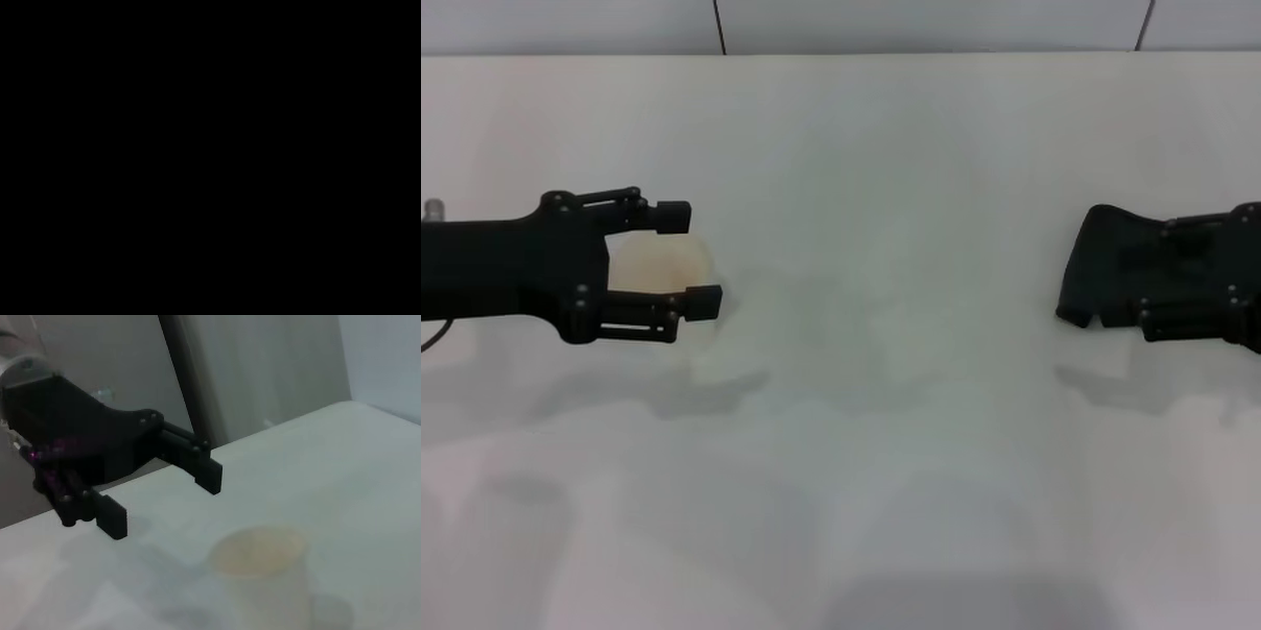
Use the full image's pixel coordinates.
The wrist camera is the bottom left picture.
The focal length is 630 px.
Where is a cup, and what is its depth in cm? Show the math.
Pixel: (261, 585)
Edge pixels: (232, 606), (308, 573)
Apparent size = sqrt((308 - 232)^2 + (606 - 573)^2) = 83 px
Physical size: about 6.0 cm
Depth = focal length * physical size / apparent size = 630 * 6.0 / 83 = 45.5 cm
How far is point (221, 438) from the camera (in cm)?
234.5
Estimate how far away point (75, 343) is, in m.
2.212
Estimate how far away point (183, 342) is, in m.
2.296
